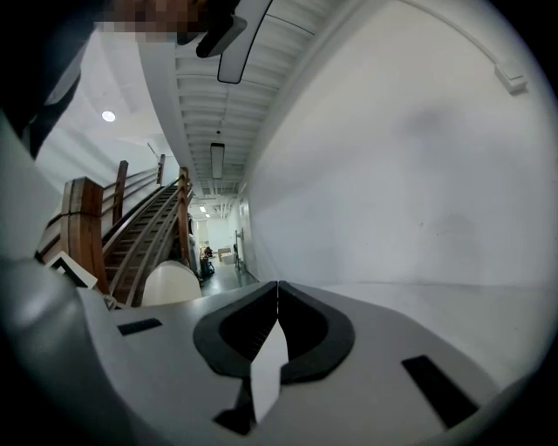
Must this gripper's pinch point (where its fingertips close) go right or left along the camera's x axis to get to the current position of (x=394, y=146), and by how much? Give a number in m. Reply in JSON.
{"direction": "right", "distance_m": 0.403}

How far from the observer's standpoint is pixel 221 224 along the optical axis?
4.159 m

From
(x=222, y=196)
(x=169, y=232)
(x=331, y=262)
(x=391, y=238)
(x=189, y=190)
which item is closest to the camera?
(x=391, y=238)

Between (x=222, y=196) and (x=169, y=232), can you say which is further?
(x=222, y=196)

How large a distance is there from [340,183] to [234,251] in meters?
3.685

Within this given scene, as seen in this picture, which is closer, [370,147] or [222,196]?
[370,147]

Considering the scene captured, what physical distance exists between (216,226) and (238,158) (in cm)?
253.0

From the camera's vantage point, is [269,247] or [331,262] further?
[269,247]

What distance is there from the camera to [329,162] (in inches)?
25.06

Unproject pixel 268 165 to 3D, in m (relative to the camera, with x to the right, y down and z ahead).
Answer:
(-0.142, -0.648, 1.429)

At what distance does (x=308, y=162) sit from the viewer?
31.24 inches

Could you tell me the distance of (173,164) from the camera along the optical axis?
3.754 metres

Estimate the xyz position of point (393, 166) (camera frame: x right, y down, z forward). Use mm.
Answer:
(394, -196, 357)

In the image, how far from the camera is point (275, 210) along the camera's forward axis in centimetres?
134.8

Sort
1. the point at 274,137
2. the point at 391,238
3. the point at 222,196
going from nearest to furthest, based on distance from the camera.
the point at 391,238 < the point at 274,137 < the point at 222,196

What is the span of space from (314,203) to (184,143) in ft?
6.570

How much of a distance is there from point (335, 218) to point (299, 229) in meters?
0.361

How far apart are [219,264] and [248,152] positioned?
11.383 feet

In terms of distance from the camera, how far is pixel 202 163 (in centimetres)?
228.2

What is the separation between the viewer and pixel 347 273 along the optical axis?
0.589m

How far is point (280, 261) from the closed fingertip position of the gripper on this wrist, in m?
1.294

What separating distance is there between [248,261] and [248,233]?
77.4cm

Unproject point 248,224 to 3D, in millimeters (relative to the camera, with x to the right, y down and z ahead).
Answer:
(-666, 32, 2652)

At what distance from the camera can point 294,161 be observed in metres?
0.939

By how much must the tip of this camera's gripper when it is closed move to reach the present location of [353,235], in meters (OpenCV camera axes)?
(0.337, 0.005, 0.445)

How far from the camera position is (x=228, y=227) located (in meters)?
4.238

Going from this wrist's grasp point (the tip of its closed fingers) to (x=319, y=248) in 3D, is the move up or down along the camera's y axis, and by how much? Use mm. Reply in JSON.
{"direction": "down", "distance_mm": 106}
